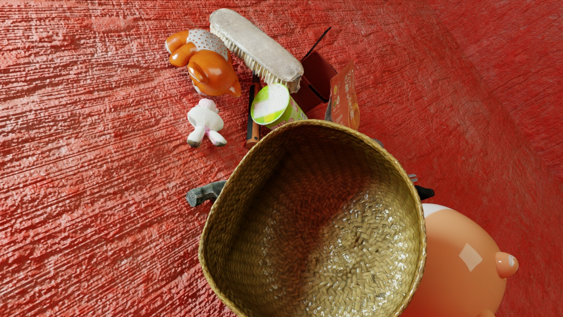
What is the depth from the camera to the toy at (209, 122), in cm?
80.2
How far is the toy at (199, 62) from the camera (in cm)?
85.4
